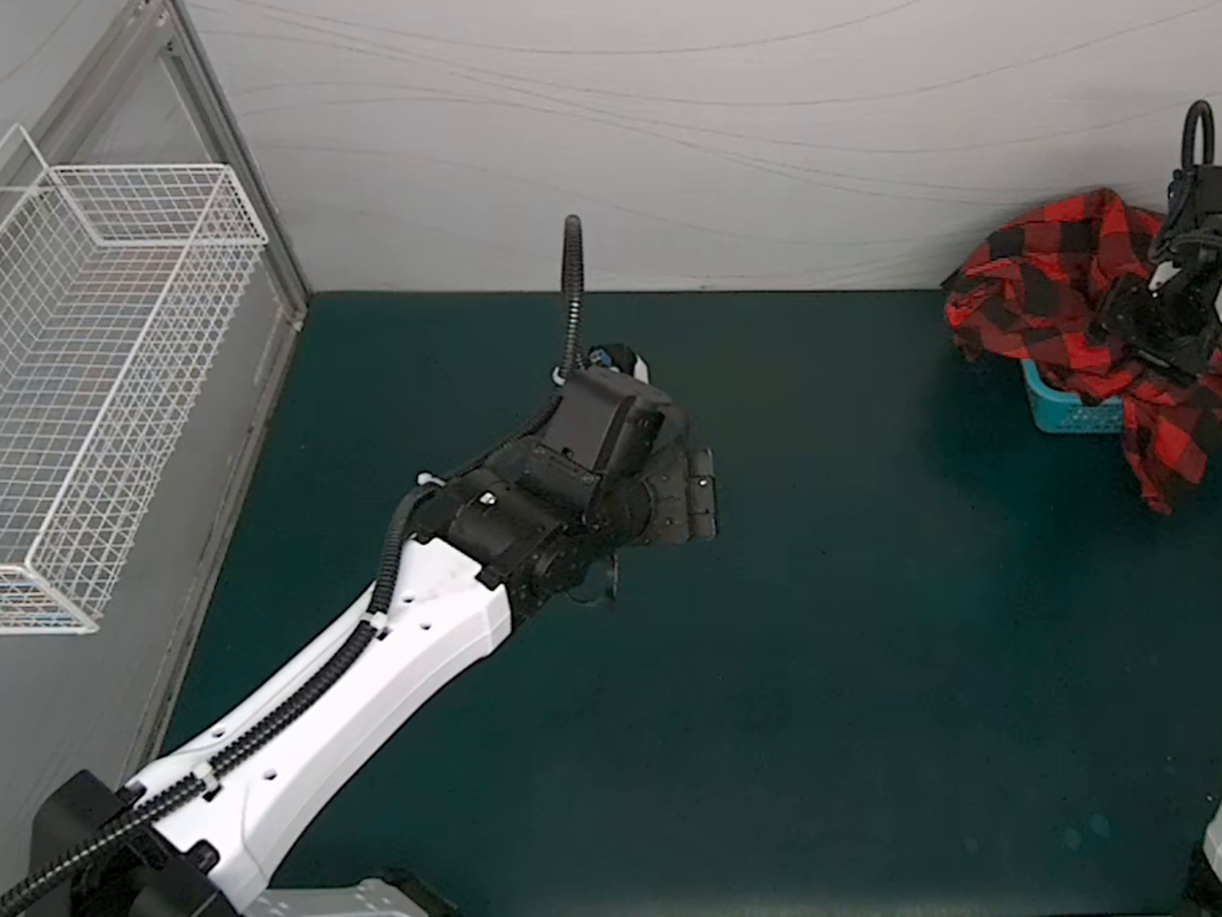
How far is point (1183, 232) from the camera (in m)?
0.76
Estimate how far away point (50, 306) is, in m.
0.78
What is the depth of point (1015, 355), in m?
1.02
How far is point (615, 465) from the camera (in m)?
0.60
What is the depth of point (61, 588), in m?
0.57
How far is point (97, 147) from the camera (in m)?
0.85
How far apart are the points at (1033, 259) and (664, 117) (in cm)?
43.4
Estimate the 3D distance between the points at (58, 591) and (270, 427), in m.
0.59
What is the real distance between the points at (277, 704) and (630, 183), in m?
0.81
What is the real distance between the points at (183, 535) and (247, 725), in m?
0.71
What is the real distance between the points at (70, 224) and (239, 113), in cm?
32.2
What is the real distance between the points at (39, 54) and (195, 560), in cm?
51.6
